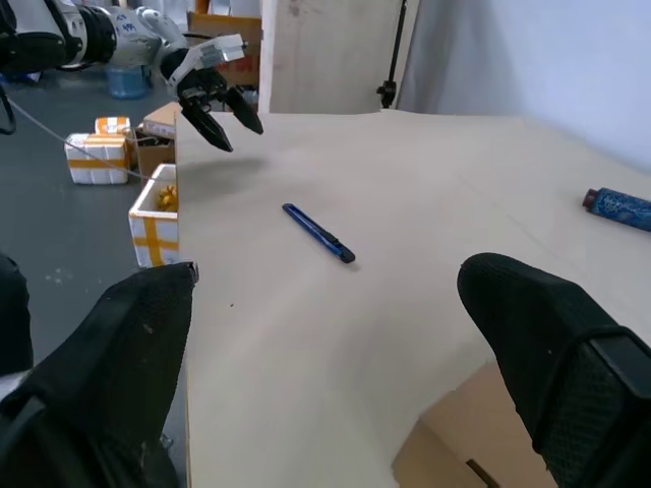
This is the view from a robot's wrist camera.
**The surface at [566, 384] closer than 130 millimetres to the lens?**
Yes.

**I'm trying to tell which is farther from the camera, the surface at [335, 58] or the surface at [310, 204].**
The surface at [335, 58].

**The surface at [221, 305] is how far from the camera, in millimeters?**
About 332 millimetres.

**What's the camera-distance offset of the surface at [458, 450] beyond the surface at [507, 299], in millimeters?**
About 96 millimetres.

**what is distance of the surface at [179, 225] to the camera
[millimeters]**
About 424 millimetres.

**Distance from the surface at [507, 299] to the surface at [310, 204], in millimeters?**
About 405 millimetres.

